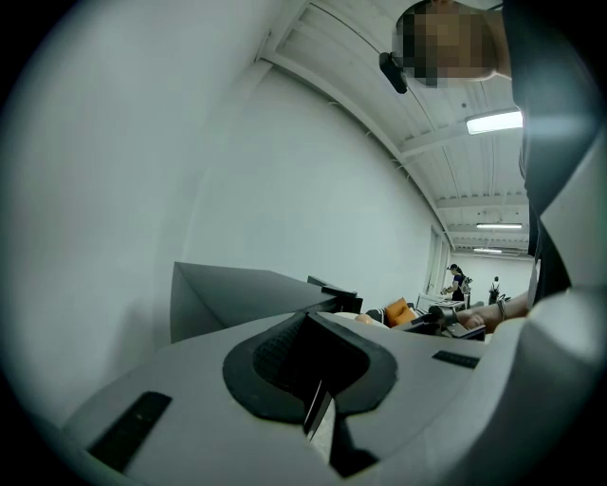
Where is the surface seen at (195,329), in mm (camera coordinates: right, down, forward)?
(-169, 137, 171)

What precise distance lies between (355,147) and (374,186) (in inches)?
18.04

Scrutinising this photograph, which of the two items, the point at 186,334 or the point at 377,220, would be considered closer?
the point at 186,334

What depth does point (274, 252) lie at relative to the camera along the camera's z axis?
0.93 meters

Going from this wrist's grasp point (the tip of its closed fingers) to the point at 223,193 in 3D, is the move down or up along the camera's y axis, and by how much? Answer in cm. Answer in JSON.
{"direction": "up", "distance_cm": 34.4}

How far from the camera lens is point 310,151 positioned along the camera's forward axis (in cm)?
103.6

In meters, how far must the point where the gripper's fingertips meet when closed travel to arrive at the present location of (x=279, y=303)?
0.14

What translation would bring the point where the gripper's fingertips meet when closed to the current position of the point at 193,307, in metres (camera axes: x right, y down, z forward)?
(-0.184, 0.050, 0.071)

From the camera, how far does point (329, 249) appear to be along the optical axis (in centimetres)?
114.9

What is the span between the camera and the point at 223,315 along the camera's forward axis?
0.466 ft

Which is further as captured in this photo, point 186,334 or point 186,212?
point 186,212

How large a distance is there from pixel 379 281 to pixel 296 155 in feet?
5.04

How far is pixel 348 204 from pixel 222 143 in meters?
1.08

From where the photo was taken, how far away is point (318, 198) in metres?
1.08

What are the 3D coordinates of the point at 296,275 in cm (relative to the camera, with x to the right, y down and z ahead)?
(-5.7, 24.5, 101.5)

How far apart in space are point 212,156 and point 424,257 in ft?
10.63

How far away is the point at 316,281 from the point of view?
2.171 feet

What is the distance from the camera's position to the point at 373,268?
4.700ft

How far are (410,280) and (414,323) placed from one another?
2.27 metres

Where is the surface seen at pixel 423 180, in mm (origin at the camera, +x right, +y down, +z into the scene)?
(1938, -995, 1826)

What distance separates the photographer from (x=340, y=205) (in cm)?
118.6

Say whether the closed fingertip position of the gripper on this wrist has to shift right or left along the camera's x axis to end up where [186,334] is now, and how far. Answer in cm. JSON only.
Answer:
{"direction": "left", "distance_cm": 23.6}

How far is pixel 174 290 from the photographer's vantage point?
0.27m

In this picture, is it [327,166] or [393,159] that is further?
[393,159]

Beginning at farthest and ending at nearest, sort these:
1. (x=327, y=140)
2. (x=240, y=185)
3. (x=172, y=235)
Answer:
(x=327, y=140)
(x=240, y=185)
(x=172, y=235)

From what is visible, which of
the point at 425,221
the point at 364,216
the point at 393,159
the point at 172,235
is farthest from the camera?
the point at 425,221

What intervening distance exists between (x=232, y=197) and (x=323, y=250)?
750 millimetres
